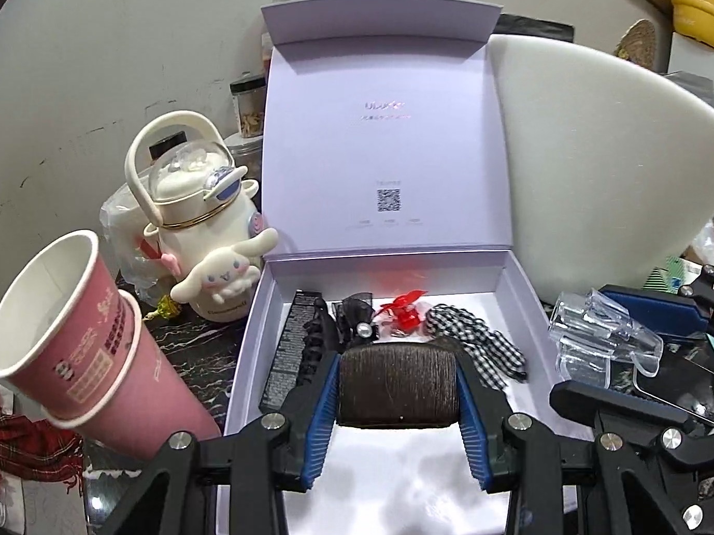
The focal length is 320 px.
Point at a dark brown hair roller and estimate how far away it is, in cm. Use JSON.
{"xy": [393, 385], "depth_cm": 9.4}
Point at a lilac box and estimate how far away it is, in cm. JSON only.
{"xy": [384, 113], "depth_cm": 25.8}
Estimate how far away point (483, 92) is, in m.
0.26
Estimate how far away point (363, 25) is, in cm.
23.4
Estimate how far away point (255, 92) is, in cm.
33.3
